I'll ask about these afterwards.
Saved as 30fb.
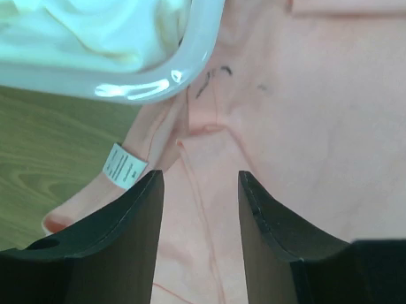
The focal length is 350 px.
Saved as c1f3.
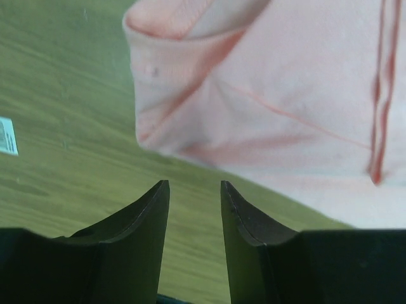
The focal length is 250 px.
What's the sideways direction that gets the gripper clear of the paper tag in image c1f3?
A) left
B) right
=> B
